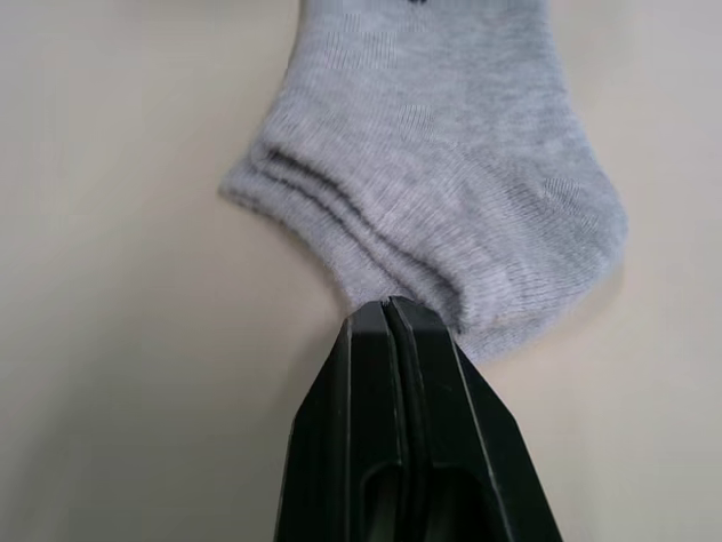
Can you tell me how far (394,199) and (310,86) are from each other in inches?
1.58

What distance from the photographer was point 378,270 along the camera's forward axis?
0.326 feet

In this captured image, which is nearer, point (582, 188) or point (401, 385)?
point (401, 385)

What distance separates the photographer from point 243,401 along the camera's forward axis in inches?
3.85

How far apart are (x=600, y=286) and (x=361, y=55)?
8.7cm

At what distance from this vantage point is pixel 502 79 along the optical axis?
0.415ft

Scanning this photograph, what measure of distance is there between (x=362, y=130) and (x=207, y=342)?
63mm

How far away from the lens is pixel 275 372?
0.329 ft

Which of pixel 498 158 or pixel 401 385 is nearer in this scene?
pixel 401 385

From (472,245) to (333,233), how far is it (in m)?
0.03

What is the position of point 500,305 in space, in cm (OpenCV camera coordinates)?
(2.9, 0.7, 9.3)

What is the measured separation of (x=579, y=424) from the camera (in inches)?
3.81

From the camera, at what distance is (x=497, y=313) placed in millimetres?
93

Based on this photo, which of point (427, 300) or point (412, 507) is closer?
point (412, 507)

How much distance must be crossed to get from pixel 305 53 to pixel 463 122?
0.05m

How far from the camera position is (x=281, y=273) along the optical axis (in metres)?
0.11

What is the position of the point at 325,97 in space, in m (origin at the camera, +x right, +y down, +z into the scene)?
(-0.009, -0.044, 0.113)

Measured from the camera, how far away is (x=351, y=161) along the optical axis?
10.5cm

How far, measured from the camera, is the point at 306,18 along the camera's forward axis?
133mm

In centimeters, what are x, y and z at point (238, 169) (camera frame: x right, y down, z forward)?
(-3.2, -2.6, 11.5)
